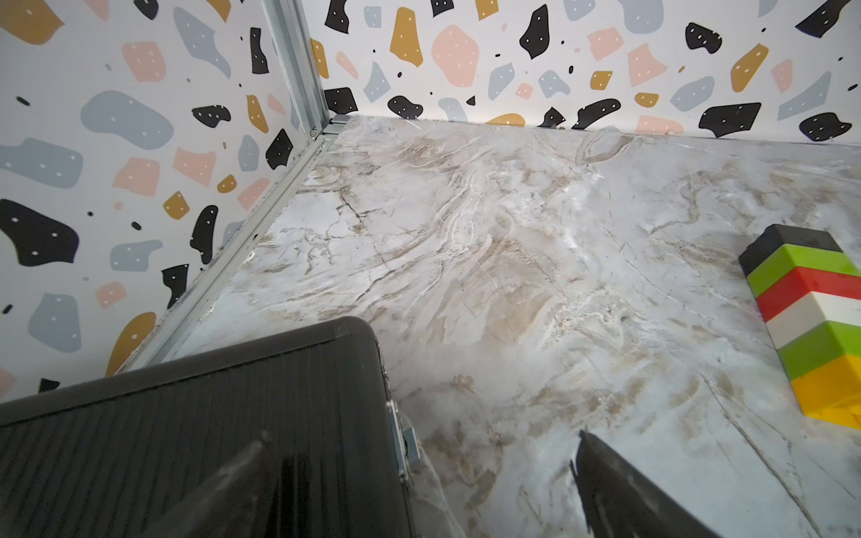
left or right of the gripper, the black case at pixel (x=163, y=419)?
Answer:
I'd say left.
